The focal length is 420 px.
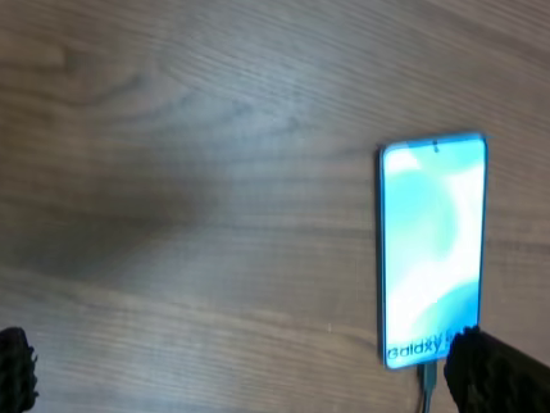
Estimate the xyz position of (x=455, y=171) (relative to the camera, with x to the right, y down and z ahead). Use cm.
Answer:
(11.4, -2.2, 27.6)

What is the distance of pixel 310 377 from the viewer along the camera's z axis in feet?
0.957

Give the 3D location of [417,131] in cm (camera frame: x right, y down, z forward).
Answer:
(8.9, -4.8, 27.3)

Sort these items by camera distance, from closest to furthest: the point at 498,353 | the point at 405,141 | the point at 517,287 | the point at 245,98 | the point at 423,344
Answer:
the point at 498,353
the point at 245,98
the point at 405,141
the point at 423,344
the point at 517,287

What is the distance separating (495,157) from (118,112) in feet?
0.805

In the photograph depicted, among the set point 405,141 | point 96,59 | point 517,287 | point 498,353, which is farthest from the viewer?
point 517,287

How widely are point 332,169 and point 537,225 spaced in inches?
6.64

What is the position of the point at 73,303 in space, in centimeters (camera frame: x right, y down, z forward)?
(-11.7, 5.6, 23.2)

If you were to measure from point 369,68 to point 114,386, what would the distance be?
0.250 meters

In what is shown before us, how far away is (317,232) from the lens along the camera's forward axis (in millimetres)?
268

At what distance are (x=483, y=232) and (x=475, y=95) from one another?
0.091 metres

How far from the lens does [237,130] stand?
0.784ft

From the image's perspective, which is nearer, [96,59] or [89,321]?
[96,59]

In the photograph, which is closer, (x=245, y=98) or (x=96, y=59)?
(x=96, y=59)

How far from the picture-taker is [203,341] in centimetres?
26.2

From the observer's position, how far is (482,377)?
8.1cm

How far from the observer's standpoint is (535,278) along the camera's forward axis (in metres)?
0.331

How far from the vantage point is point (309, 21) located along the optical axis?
0.238 meters

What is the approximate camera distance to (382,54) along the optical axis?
0.255 m

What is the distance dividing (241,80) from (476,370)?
19.1cm

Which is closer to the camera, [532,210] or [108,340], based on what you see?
[108,340]

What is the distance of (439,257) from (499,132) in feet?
0.302

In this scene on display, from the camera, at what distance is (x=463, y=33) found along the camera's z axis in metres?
0.268
